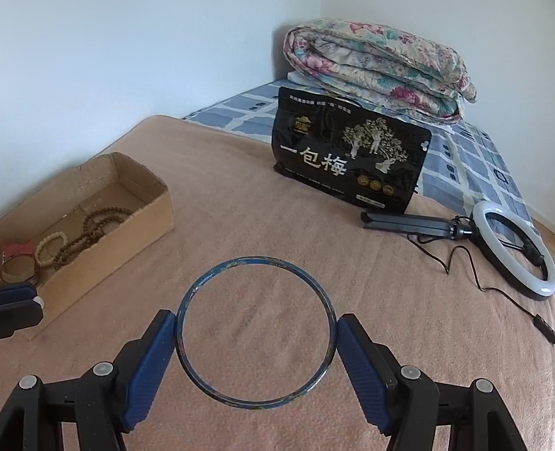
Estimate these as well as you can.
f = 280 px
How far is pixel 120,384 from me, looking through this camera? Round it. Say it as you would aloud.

six centimetres

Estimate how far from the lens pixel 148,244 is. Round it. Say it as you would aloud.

thirty-two centimetres

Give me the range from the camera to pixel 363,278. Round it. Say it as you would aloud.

thirty-three centimetres

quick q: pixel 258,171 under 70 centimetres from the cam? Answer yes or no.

yes

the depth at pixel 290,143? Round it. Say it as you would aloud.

forty-three centimetres

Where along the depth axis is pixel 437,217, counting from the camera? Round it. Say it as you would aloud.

forty centimetres

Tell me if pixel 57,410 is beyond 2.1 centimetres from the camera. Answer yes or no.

yes

